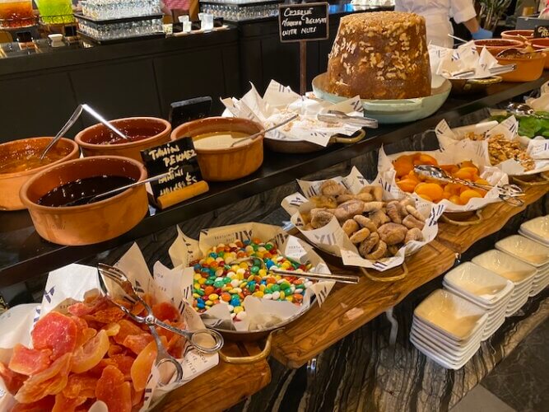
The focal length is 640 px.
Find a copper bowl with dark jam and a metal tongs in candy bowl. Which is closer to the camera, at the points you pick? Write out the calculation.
Copper bowl with dark jam: at (86, 213), depth ≈ 95.6 cm
Metal tongs in candy bowl: at (130, 296), depth ≈ 109.7 cm
Comparison: 95.6 < 109.7
Closer: copper bowl with dark jam
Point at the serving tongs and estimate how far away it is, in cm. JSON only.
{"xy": [304, 273], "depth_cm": 118.6}
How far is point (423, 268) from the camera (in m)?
1.289
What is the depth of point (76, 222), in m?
0.959
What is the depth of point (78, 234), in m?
0.972
